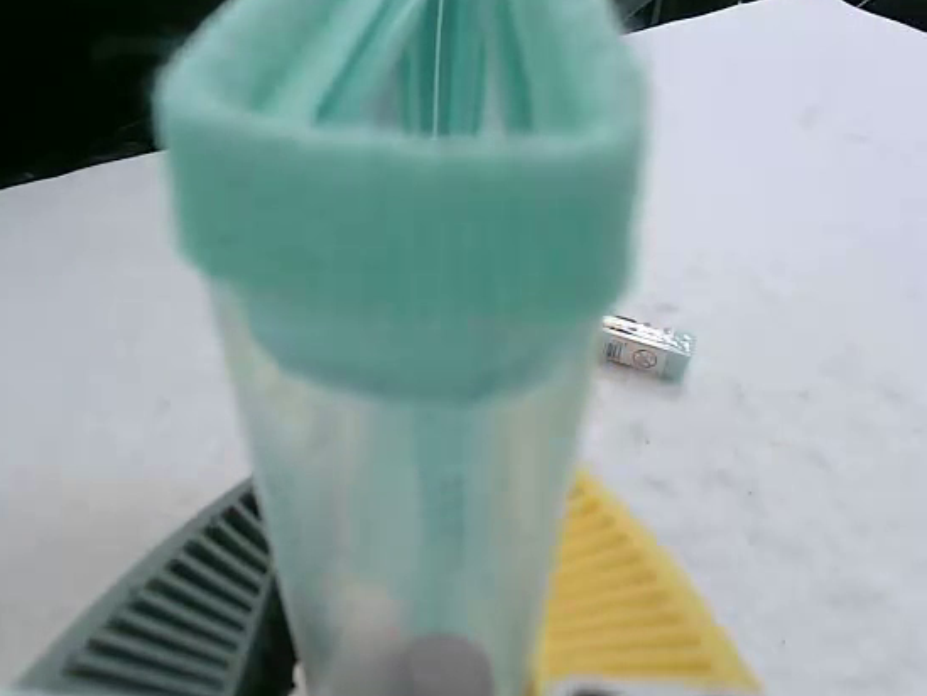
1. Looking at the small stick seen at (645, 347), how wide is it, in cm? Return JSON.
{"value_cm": 2.0}
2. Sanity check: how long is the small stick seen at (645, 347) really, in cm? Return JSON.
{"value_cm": 3.7}
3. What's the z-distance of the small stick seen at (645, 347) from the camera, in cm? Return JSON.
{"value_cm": 31.9}
